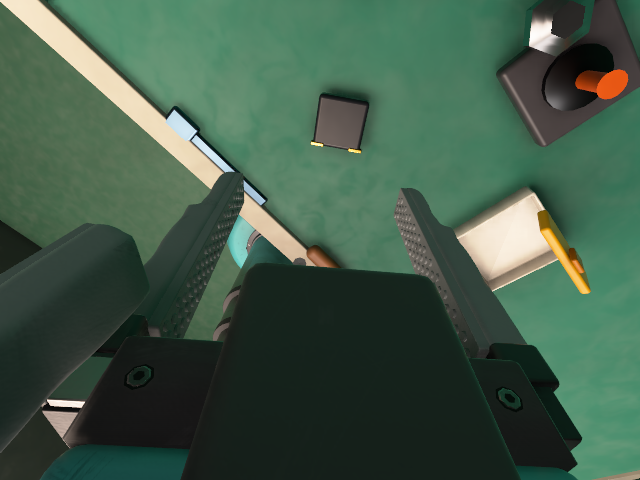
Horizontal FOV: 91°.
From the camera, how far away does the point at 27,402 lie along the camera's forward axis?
45 millimetres

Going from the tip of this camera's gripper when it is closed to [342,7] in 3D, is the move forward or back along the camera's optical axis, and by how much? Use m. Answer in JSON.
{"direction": "forward", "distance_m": 0.111}

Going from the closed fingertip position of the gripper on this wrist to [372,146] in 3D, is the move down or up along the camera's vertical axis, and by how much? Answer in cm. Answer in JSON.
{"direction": "up", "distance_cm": 7.7}

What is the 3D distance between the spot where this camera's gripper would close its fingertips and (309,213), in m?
0.23

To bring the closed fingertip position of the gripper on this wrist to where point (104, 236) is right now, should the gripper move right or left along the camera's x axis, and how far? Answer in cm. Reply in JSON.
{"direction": "left", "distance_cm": 4.0}

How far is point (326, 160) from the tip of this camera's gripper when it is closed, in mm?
198

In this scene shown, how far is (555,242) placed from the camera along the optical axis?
0.965ft

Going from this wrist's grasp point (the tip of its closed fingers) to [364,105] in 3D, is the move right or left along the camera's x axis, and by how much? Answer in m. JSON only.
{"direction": "right", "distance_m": 0.042}

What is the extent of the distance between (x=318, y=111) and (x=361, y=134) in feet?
0.16

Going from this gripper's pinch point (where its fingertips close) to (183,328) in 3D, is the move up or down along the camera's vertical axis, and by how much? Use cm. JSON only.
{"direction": "down", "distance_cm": 5.0}

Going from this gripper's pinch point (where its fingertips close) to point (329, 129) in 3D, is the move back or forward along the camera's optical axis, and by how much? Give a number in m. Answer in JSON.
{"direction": "forward", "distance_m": 0.153}

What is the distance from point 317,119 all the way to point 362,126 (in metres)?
0.05

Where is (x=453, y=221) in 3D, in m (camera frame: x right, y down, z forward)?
(0.160, -0.022, 0.379)

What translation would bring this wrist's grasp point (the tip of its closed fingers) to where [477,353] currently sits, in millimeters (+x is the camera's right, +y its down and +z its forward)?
(40, 54, -85)

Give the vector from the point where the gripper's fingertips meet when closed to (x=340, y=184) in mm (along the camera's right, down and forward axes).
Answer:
(23, -41, 200)

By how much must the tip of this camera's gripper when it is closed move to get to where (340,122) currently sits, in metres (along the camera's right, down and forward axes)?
(0.020, -0.093, 0.148)

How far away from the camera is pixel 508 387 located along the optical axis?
61mm

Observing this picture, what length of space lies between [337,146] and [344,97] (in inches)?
1.85

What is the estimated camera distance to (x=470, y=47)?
0.28m

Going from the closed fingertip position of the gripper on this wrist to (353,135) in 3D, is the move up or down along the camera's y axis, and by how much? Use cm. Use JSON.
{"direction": "up", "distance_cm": 8.2}
